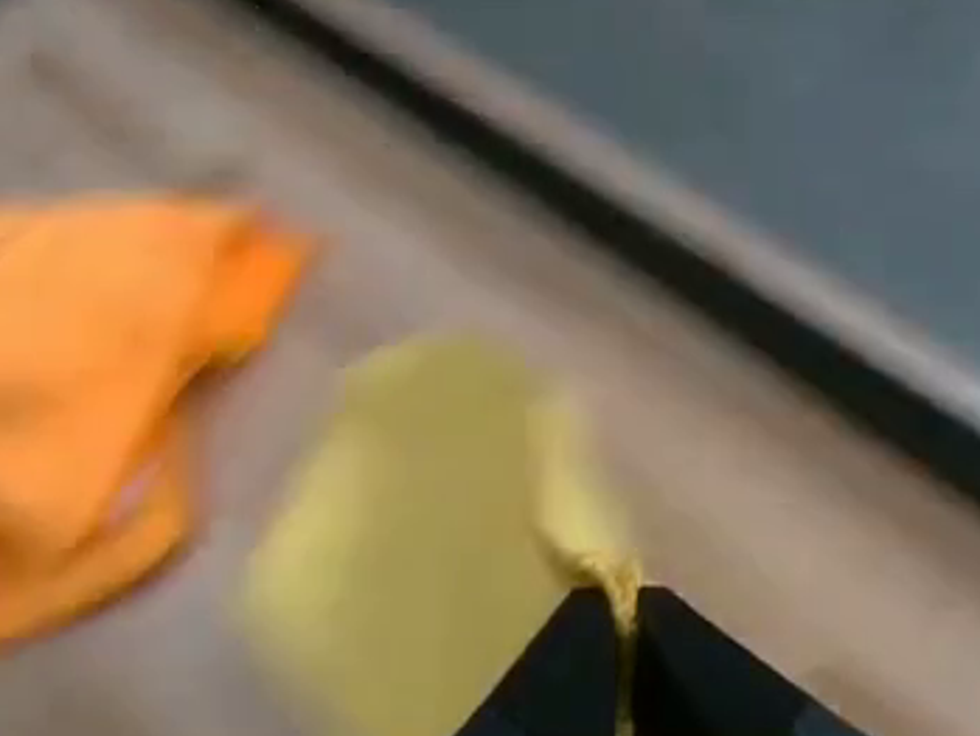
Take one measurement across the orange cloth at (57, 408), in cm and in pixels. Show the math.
Real size ≈ 15.7 cm
Opposite edges: (54, 207), (61, 620)
Size in pixels = √((61 - 54)² + (620 - 207)²) = 413 px
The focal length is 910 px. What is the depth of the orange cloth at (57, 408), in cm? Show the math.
Depth = focal length × real size / size in pixels = 910 × 15.7 / 413 = 34.6 cm
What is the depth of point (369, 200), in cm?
37.7
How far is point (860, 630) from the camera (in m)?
0.291
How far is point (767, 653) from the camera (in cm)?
29.2
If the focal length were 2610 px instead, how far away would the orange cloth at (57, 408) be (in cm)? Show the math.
Depth = focal length × real size / size in pixels = 2610 × 15.7 / 413 = 99.2 cm
